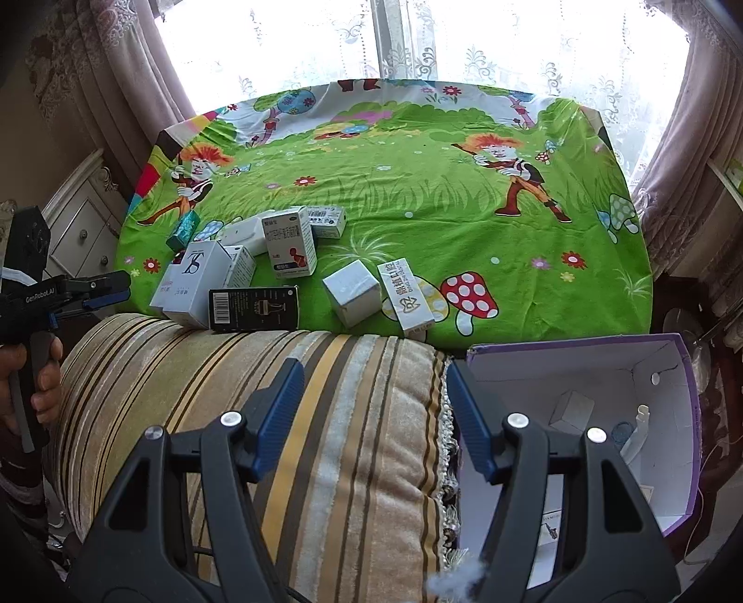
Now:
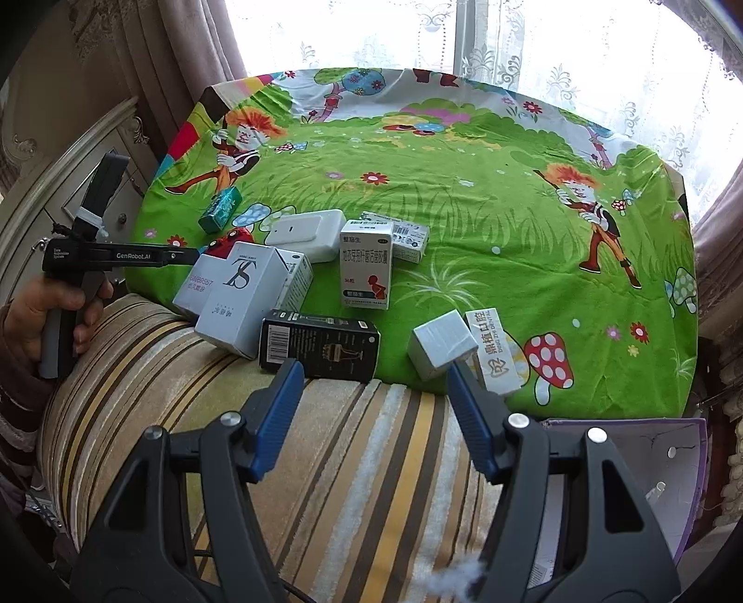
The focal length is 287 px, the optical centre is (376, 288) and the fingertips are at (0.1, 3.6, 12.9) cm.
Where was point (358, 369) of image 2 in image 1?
[283, 319]
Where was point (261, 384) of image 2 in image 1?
[211, 340]
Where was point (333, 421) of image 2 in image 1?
[258, 353]
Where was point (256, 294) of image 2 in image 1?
[204, 275]
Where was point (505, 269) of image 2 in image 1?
[417, 228]
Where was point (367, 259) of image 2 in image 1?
[285, 235]
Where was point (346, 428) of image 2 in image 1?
[267, 357]
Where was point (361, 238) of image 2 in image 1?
[277, 220]
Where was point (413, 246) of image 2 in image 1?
[330, 224]
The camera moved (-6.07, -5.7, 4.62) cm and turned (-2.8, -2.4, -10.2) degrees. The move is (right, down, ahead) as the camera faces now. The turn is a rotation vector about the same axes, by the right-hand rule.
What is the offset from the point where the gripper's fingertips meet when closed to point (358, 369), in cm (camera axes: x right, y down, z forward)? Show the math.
Match in image 1: (283, 319)
Lens distortion: small
With the camera's turn undone = (283, 319) rotated by (2.8, 2.4, 10.2) degrees = (294, 289)
Shift in y = 289 - 369 = -80 px
Pixels from centre = 289 - 288 = 1 px
Depth = (focal length * move down - pixels from centre * move ahead) / shift = (287 * (-5.7) - 1 * 4.62) / (-80) = (-1635.9 - 4.62) / (-80) = -1640.52 / (-80) = 20.5 cm
Right of the camera: about -1.3 cm
Down from the camera: about 6.0 cm
Offset = (right, down, depth) - fingertips = (-1.3, 6.0, 20.5) - (0.1, 3.6, 12.9) = (-1.4, 2.4, 7.6) cm
Would closing now pinch that exact spot? no
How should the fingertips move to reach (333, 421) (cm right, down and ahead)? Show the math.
Match in image 1: (258, 353)
Lens distortion: too large to triangulate
Depth by eye: about 15.9 cm
Right of the camera: about -2.6 cm
Down from the camera: about 8.1 cm
Offset = (right, down, depth) - fingertips = (-2.6, 8.1, 15.9) - (0.1, 3.6, 12.9) = (-2.7, 4.5, 3.0) cm
Would closing now pinch that exact spot? no
